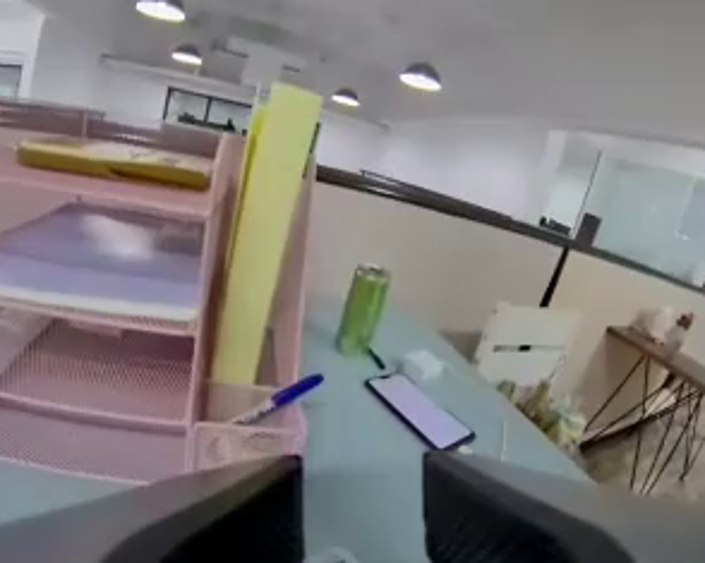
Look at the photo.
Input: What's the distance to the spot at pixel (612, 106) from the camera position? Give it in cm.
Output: 282.0
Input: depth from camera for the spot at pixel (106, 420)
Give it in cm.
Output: 23.3
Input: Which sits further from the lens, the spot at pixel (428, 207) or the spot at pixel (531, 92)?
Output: spot at pixel (531, 92)
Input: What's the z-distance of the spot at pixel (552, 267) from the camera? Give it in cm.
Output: 104.5
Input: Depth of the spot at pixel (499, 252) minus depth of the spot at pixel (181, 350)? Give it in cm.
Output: 47.1
